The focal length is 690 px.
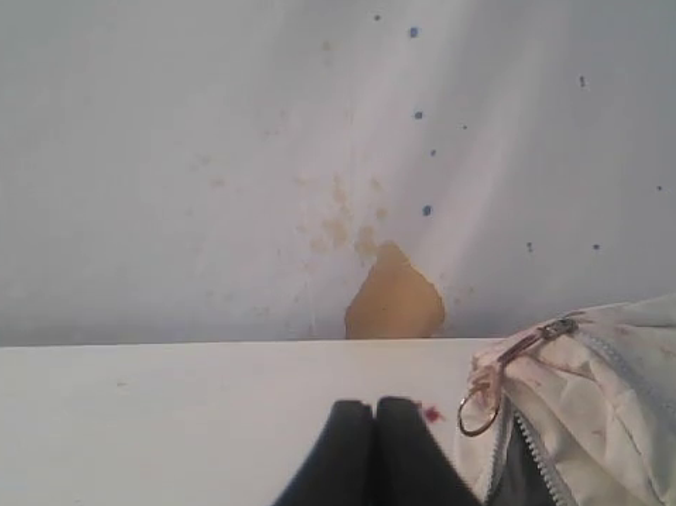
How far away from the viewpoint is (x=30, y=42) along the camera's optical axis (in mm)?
746

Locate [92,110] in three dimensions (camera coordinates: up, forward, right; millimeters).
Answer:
(154, 766, -265)

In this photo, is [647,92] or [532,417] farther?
[647,92]

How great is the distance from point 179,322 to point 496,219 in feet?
1.29

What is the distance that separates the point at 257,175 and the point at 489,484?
478mm

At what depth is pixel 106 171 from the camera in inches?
31.01

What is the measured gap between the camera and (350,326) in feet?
2.70

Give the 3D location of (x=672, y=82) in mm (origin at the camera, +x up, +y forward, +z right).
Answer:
(176, 710, 345)

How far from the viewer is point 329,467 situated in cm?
9.0

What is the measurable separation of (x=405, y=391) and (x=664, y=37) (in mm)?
441

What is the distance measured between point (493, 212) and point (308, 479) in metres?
0.70

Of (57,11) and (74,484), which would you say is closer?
(74,484)

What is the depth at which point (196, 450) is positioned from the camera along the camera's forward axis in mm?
582

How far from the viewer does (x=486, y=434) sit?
0.39m

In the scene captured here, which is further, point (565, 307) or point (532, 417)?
point (565, 307)

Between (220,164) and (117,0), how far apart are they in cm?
19.2

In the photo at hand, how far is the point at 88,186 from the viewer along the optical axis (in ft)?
2.61

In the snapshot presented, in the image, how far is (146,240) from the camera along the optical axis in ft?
2.66

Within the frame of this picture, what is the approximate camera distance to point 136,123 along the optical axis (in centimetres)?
76.7

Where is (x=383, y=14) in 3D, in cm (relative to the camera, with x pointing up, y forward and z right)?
(24.4, 71.4, 4.7)

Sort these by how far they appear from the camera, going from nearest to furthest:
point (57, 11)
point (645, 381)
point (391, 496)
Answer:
point (391, 496) → point (645, 381) → point (57, 11)

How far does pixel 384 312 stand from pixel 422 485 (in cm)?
72.8

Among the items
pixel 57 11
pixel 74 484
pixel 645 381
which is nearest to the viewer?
pixel 645 381
